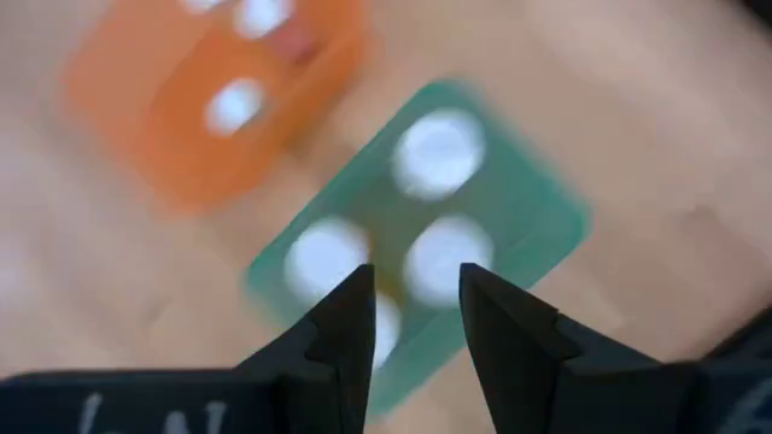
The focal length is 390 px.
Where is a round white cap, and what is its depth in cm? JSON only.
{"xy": [328, 251], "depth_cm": 23.5}
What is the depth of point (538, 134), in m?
0.28
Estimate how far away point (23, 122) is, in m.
0.33
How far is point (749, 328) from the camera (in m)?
0.27
